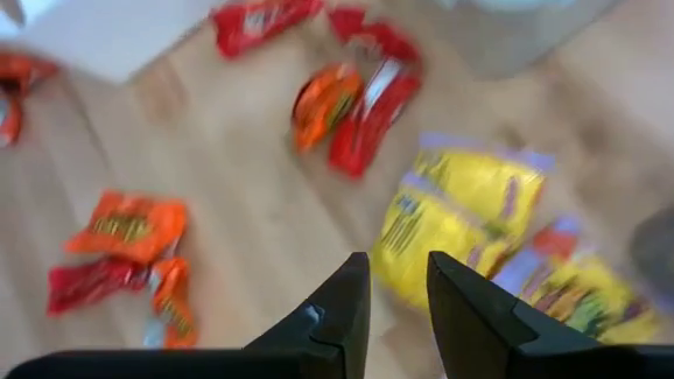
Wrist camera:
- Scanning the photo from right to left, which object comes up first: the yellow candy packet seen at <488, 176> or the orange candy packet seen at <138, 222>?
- the yellow candy packet
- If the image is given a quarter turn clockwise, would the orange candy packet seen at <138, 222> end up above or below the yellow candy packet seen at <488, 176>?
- above
